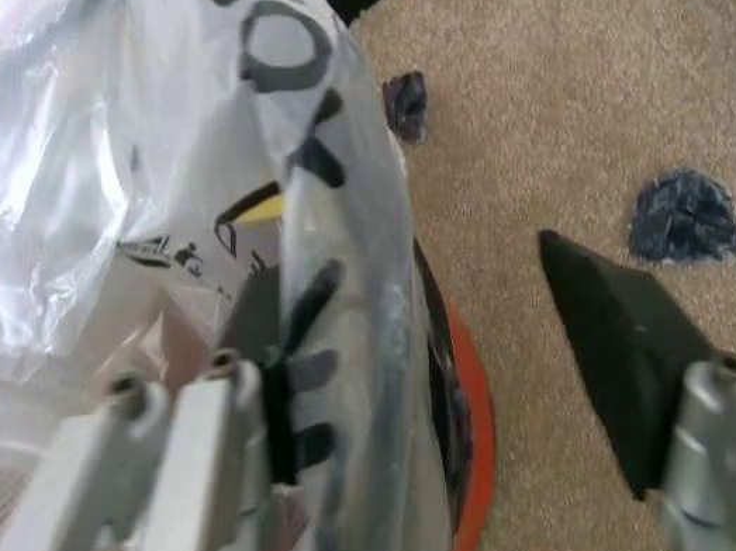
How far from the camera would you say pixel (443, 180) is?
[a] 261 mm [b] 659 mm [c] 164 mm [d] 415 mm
d
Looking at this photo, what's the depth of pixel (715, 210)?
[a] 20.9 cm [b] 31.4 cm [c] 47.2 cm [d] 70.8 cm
b
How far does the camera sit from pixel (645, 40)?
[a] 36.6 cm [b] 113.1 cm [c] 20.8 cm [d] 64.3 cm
a
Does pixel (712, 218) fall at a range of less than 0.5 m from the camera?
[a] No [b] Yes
b
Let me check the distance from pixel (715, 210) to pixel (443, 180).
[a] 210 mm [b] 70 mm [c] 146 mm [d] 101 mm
a
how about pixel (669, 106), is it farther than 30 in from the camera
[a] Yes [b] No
b
